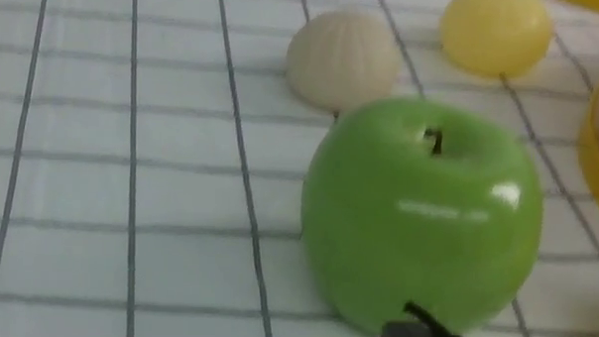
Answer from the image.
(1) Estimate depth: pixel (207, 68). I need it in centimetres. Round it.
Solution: 44 cm
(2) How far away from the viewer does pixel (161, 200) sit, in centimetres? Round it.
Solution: 36 cm
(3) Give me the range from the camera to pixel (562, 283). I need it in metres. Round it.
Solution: 0.37 m
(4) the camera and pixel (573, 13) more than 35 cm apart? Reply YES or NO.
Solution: YES
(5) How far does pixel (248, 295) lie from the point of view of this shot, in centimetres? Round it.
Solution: 33 cm
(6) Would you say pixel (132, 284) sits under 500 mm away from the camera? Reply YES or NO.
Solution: YES
